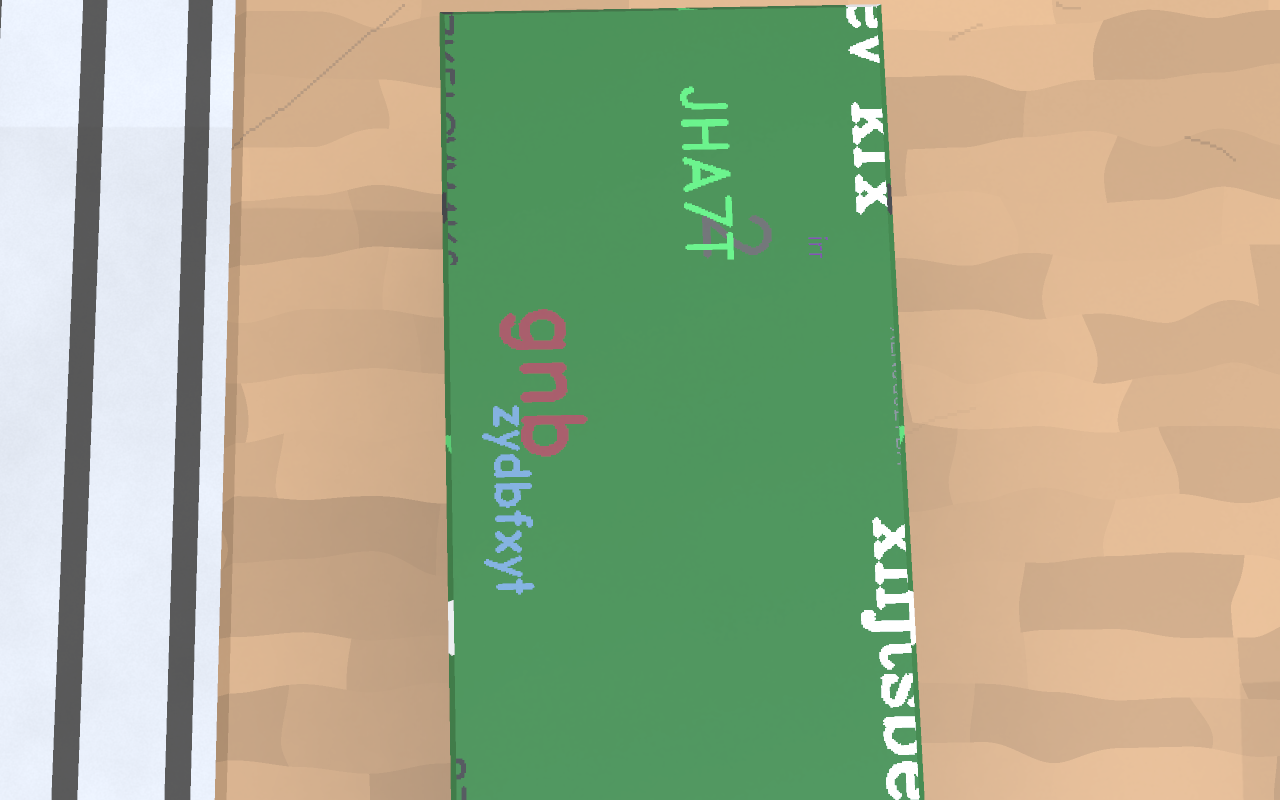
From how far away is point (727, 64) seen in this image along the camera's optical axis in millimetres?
678

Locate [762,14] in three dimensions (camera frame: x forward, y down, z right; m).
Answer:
(0.681, -0.057, 0.018)

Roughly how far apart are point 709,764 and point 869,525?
4.2 centimetres

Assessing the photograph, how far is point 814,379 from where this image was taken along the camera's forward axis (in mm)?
659

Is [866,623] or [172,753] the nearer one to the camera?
[866,623]

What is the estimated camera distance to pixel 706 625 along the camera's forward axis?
0.65 m

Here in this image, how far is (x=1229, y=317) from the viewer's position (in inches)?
29.55

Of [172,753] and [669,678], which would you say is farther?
[172,753]

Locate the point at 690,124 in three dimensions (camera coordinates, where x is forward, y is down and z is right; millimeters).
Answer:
(674, -40, 7)

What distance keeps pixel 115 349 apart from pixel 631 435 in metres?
0.85

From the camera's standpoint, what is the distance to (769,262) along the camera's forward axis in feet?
2.19

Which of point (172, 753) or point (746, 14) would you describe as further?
point (172, 753)

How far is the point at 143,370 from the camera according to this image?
148.5 centimetres

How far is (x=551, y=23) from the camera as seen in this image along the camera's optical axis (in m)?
0.68

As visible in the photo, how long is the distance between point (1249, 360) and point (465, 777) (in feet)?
0.58

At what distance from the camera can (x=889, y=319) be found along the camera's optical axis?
663 millimetres

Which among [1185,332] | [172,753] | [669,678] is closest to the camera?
[669,678]

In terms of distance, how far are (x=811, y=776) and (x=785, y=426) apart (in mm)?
52

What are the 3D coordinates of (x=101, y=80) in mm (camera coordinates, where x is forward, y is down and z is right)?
(1523, -105, -177)

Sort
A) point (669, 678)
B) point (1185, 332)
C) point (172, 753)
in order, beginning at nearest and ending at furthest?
point (669, 678) → point (1185, 332) → point (172, 753)

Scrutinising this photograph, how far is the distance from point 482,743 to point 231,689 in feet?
0.31

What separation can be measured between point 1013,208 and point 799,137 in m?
0.09

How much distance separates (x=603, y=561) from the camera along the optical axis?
649 millimetres
